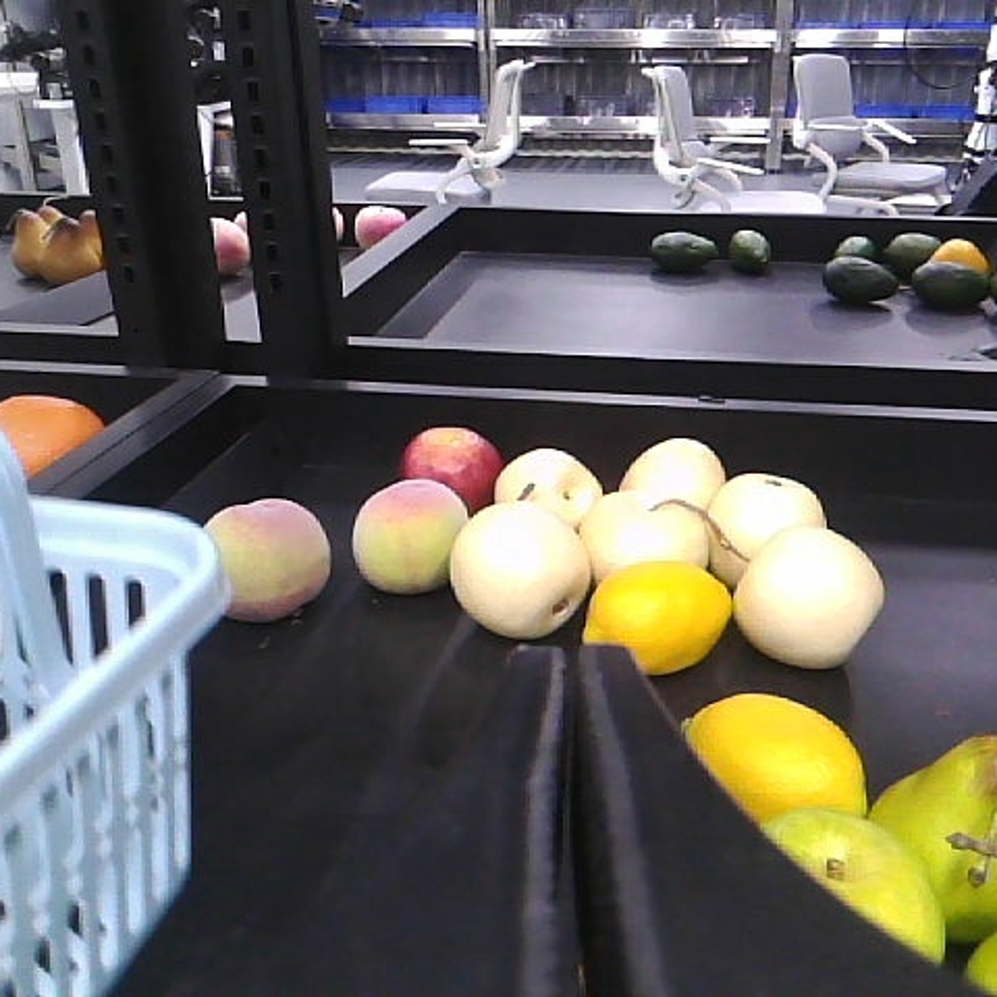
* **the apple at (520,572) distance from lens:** 59.9 cm
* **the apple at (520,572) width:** 8.3 cm
